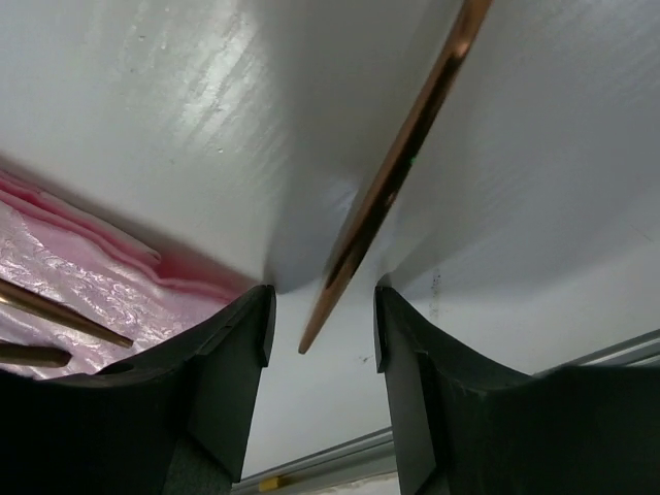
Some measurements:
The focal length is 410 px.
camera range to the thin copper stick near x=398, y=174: 10.7 centimetres
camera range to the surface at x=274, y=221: 12.8 centimetres
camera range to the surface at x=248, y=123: 10.4 centimetres
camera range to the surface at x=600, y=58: 8.5 centimetres
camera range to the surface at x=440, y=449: 6.2 centimetres
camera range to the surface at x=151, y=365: 7.8 centimetres
